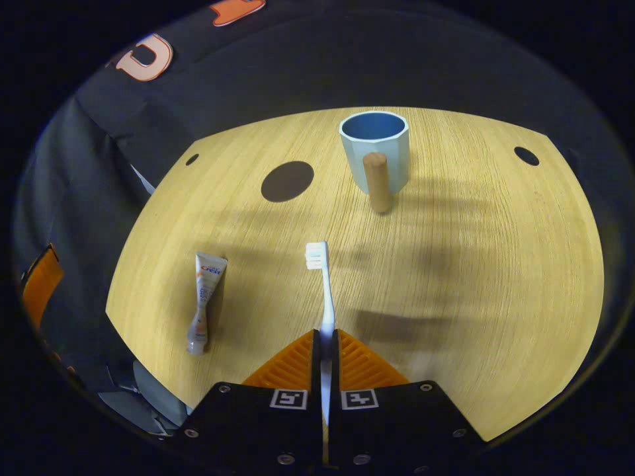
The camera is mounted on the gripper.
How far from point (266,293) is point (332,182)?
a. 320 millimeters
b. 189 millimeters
b
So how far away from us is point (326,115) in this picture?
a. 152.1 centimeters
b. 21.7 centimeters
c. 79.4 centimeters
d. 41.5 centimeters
d
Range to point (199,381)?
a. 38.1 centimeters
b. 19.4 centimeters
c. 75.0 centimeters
b
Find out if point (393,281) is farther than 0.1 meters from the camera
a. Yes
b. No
a
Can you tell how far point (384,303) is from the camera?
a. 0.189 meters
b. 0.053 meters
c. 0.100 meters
a
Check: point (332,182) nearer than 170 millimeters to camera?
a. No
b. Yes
a
